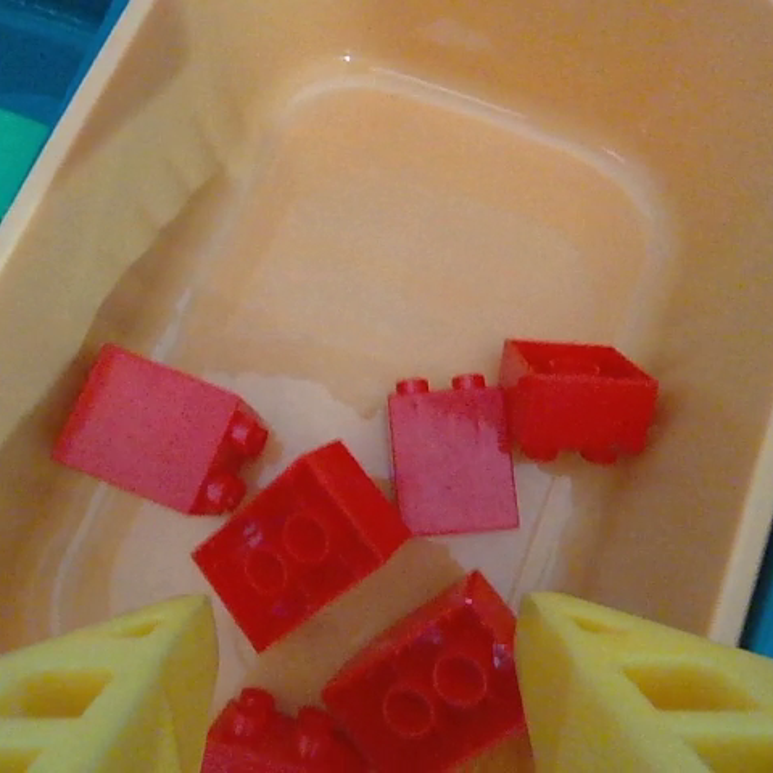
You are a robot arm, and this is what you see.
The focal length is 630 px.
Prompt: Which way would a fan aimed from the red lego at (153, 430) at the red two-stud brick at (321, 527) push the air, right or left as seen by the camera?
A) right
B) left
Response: A

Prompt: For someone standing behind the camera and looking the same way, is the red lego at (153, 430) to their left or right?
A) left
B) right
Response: A

